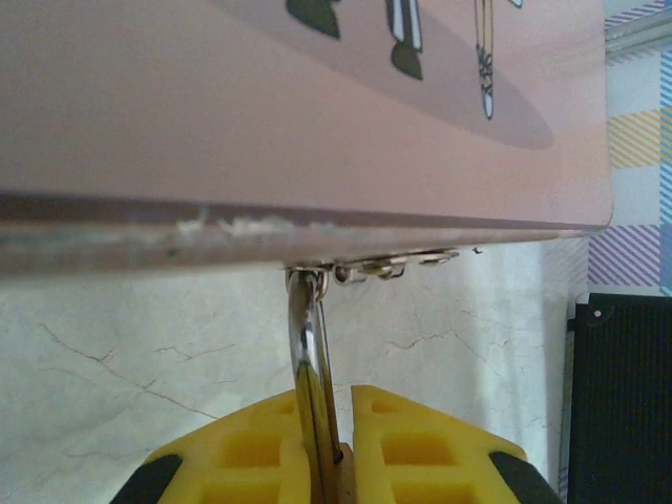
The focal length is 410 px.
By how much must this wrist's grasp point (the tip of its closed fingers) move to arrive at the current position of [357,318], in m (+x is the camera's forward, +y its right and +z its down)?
(0.086, 0.011, -0.007)

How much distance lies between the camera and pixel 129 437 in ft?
0.350

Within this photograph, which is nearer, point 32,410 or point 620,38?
point 32,410

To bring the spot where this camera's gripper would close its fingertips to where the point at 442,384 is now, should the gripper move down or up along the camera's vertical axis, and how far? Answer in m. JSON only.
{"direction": "down", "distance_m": 0.041}

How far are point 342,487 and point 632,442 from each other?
465 millimetres

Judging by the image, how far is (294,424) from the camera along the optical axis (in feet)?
0.235

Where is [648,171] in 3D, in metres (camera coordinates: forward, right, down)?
(0.595, 0.464, -0.119)

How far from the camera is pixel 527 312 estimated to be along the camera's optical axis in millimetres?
357

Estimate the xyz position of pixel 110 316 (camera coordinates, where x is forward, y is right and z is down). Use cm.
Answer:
(10.3, -5.5, 1.6)

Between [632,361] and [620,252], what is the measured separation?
24.5cm

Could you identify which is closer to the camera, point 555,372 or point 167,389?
point 167,389

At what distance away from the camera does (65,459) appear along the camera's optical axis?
0.096 meters

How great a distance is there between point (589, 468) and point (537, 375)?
0.448ft

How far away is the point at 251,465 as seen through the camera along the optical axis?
7.2 centimetres

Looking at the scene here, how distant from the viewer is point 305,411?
0.069 metres

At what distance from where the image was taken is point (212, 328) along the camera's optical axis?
12.5cm

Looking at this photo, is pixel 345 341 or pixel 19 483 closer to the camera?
pixel 19 483

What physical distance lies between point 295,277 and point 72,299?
62mm

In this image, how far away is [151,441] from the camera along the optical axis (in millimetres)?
111

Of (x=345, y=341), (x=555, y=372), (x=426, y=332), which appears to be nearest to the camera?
(x=345, y=341)

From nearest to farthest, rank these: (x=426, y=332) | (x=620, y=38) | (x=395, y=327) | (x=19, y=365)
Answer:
(x=19, y=365)
(x=395, y=327)
(x=426, y=332)
(x=620, y=38)

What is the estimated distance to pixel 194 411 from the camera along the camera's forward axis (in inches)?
4.75

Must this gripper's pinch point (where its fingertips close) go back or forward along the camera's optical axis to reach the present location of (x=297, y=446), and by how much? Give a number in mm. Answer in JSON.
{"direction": "back", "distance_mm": 27}

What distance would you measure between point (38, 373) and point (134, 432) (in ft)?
0.096

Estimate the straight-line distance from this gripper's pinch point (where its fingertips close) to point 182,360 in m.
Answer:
0.050

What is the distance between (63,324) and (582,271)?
0.586 metres

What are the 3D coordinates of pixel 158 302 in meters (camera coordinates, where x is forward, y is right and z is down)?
(0.113, -0.047, 0.014)
